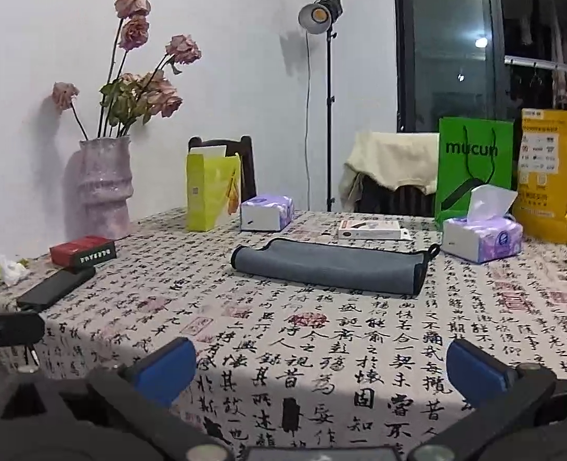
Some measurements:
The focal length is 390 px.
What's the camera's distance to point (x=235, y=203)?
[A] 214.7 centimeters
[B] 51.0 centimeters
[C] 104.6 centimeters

[C]

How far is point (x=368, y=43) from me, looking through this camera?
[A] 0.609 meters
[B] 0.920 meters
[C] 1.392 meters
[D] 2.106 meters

[D]

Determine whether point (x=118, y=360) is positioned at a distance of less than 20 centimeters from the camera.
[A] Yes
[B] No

[B]

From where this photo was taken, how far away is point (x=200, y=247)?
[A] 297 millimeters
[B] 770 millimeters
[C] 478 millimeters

[B]

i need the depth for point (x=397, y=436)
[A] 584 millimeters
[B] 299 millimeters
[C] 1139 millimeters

[B]

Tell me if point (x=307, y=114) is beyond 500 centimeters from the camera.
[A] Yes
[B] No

[B]

